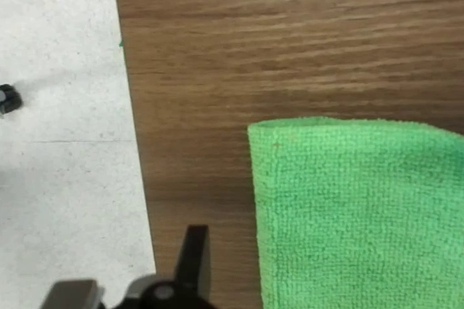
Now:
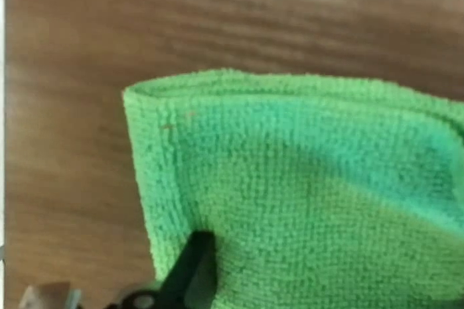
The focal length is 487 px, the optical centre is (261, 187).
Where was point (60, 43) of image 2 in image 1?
[177, 169]
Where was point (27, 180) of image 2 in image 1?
[171, 254]
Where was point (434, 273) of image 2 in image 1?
[443, 272]
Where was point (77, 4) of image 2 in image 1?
[183, 145]
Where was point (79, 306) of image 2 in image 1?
on the gripper
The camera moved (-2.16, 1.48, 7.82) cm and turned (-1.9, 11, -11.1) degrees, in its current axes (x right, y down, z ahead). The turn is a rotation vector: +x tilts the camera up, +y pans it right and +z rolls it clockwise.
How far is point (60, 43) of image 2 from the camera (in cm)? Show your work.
Match in image 1: (177, 169)
Lens distortion: small
Corrected for the turn = (177, 169) rotated by (1.9, -11, 11.1) degrees = (83, 125)
Parallax in y = 125 − 43 = 82 px
Pixels from centre = 125 − 187 = -62 px
Depth = (focal length × move down − pixels from centre × move ahead) / parallax = (487 × 1.48 − (-62) × 7.82) / 82 = (720.76 − (-484.84)) / 82 = 1205.6 / 82 = 14.7 cm
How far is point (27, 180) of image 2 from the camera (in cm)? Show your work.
Match in image 1: (171, 254)
Lens distortion: small
Corrected for the turn = (171, 254) rotated by (1.9, -11, 11.1) degrees = (60, 212)
Parallax in x = 60 − 27 = 33 px
Pixels from centre = 60 − 261 = -201 px
Depth = (focal length × move right − pixels from centre × move ahead) / parallax = (487 × (-2.16) − (-201) × 7.82) / 33 = (-1051.92 − (-1571.82)) / 33 = 519.9 / 33 = 15.8 cm
